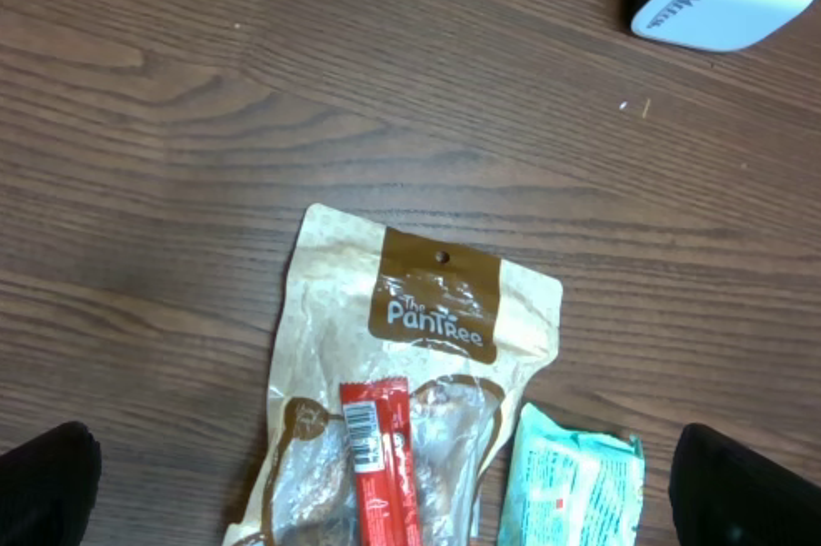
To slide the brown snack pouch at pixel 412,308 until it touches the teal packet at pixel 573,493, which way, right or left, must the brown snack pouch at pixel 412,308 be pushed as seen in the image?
right

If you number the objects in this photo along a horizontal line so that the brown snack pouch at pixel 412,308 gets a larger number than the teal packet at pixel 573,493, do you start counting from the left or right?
right

